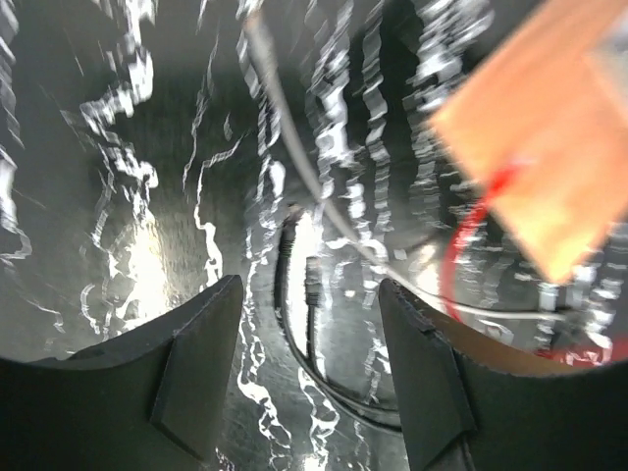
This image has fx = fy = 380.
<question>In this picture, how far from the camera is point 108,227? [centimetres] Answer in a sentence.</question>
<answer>The distance from the camera to point 108,227 comes out to 29.5cm.</answer>
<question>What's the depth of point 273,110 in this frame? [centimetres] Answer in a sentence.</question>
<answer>From the lens, point 273,110 is about 31.4cm away.</answer>
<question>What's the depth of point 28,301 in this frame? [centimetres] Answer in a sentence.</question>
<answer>The photo places point 28,301 at a depth of 28.8cm.</answer>
